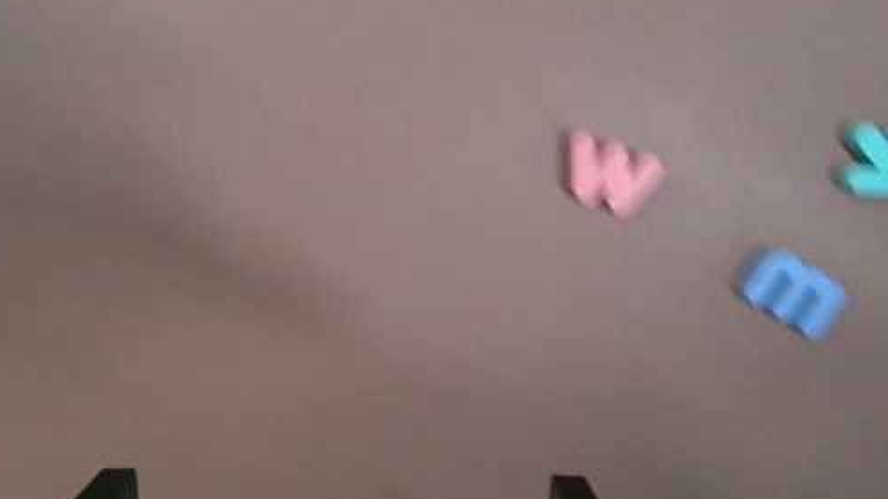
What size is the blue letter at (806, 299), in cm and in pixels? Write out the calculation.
Real size ~ 4.0 cm
Edges: (754, 267), (835, 318)
Size in the image = sqrt((835 - 754)**2 + (318 - 267)**2) = 96 px
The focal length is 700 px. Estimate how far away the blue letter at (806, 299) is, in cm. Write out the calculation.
Depth = focal length * real size / size in the image = 700 * 4.0 / 96 = 29.2 cm
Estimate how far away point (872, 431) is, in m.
0.30
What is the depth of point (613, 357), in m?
0.29
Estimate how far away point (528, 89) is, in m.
0.27
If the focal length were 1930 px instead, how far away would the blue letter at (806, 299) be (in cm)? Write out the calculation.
Depth = focal length * real size / size in the image = 1930 * 4.0 / 96 = 80.4 cm
